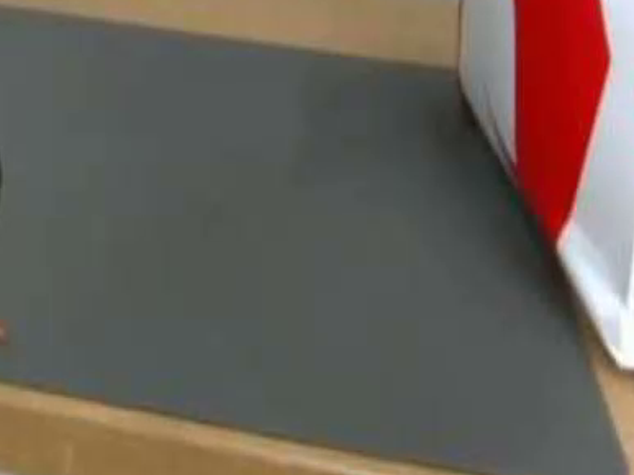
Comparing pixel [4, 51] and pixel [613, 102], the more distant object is pixel [4, 51].
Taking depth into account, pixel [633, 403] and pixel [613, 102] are 8.4 cm apart.
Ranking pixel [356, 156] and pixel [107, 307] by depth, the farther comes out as pixel [356, 156].
